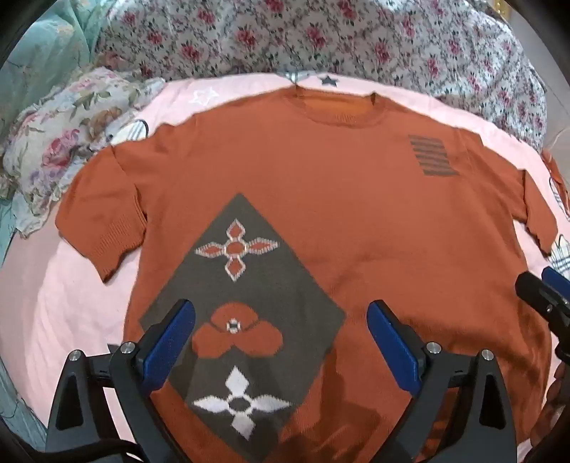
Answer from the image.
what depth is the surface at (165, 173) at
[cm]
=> 22.5
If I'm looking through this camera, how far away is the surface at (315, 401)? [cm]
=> 11.5
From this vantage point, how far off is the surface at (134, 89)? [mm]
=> 310
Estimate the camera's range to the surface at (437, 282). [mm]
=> 151
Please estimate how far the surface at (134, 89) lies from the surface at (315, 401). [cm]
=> 57.8
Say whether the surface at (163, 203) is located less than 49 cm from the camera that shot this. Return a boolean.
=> true
